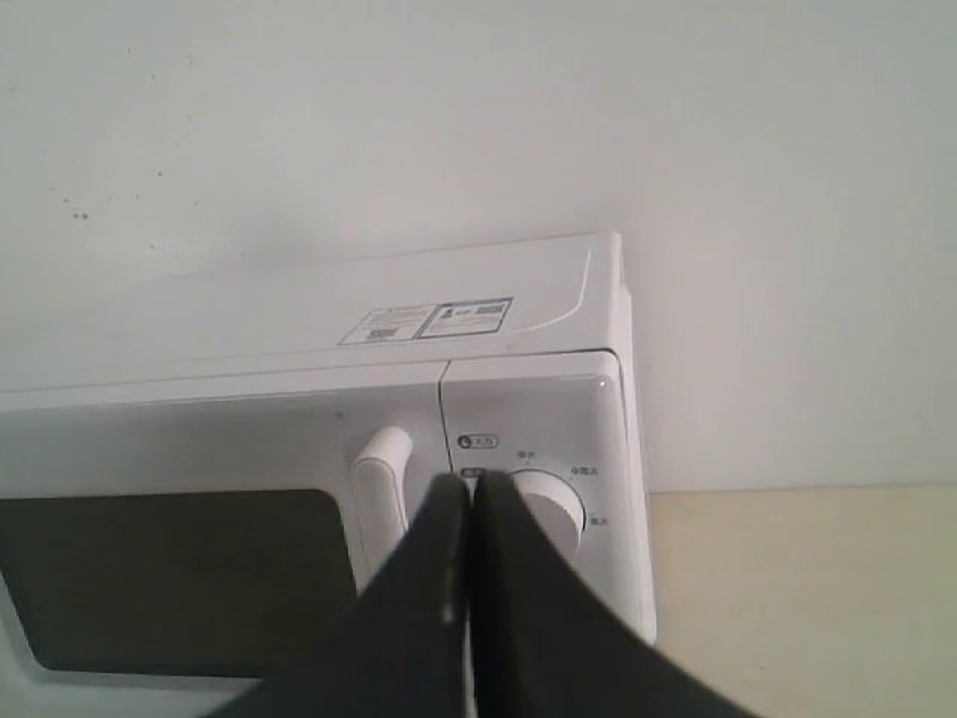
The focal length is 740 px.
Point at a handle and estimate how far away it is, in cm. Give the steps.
Location: (383, 480)
Edges: (356, 500), (403, 503)
Apparent size = sqrt((403 - 356)^2 + (503 - 500)^2) = 47 px
True size: about 2.1 cm
Distance = focal length * true size / apparent size = 740 * 2.1 / 47 = 33.1 cm
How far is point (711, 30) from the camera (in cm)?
53.7
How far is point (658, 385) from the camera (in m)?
0.644
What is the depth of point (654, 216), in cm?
59.3
